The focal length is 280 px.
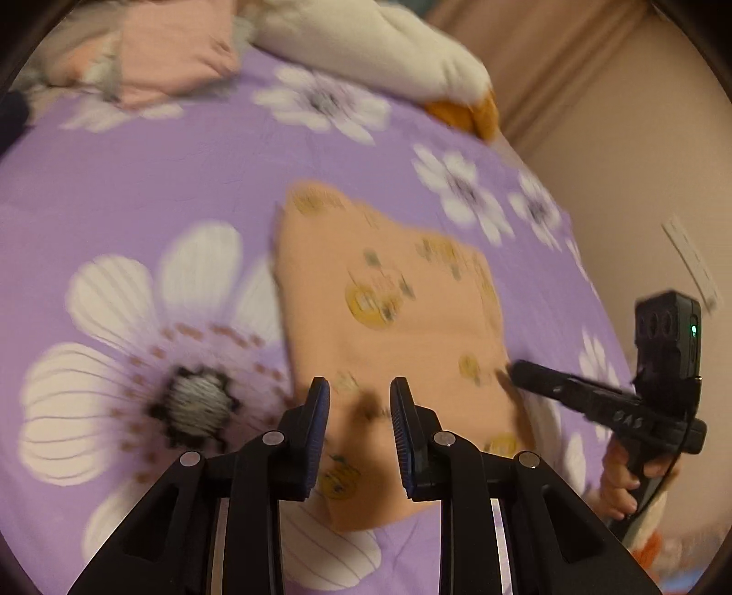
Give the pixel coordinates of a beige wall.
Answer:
(617,137)

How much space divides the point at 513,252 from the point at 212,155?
16.07 inches

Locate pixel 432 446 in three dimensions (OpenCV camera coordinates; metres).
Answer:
(0.020, 0.039, 0.075)

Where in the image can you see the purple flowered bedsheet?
[137,183]

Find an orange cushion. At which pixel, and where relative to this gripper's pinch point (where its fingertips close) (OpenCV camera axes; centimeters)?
(396, 336), offset (1.8, -2.3, 2.5)

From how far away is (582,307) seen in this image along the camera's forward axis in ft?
1.39

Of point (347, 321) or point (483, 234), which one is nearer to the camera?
point (347, 321)

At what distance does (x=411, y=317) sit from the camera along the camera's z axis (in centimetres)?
16.7

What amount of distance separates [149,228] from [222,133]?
6.89 inches

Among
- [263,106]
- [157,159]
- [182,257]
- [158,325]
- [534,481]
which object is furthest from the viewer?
[263,106]

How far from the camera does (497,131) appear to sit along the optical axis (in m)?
0.55

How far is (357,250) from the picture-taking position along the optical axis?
17.1cm

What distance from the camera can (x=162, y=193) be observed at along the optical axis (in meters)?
0.16

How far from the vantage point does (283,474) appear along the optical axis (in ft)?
0.22

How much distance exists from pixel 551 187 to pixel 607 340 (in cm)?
115.1

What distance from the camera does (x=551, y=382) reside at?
0.16m

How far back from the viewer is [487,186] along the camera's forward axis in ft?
1.74

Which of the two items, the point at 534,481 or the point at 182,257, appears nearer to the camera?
the point at 534,481

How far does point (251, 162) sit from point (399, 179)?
0.19 meters

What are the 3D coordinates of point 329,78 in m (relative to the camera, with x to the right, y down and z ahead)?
(-0.066, -0.440, 0.388)
